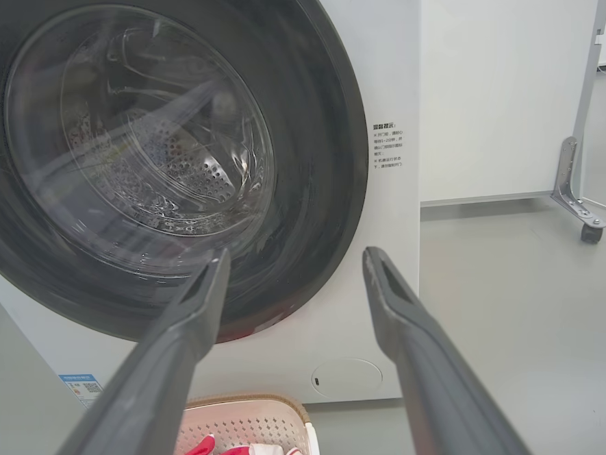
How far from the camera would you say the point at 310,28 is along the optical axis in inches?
12.26

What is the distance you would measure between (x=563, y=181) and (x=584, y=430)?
0.78 meters

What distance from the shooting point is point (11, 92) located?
0.37m

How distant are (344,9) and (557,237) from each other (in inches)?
38.46

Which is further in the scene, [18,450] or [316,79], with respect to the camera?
[18,450]

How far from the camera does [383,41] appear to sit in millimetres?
331

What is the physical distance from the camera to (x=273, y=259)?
42.8cm

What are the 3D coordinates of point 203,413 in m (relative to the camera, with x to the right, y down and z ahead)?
(-0.146, 0.274, 0.480)

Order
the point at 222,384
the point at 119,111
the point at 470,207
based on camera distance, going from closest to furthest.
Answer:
the point at 119,111, the point at 222,384, the point at 470,207

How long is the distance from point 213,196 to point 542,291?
30.82 inches

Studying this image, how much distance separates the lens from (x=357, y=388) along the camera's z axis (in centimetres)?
55.6

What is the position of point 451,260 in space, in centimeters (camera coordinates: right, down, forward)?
(42.4, 9.3, 95.1)

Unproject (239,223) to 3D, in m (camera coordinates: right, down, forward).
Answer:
(-0.083, -0.005, 0.446)

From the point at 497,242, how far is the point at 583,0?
62.8 centimetres

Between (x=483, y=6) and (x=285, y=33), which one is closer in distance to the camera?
(x=285, y=33)

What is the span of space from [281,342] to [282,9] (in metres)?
0.42

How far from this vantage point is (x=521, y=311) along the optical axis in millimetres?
731

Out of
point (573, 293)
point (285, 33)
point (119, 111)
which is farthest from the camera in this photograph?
point (573, 293)

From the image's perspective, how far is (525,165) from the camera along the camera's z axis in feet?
3.26

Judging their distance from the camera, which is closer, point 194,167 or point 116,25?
point 116,25

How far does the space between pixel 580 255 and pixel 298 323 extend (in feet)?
2.75

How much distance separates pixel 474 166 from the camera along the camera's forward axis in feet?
3.27

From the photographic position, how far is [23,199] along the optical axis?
420 millimetres
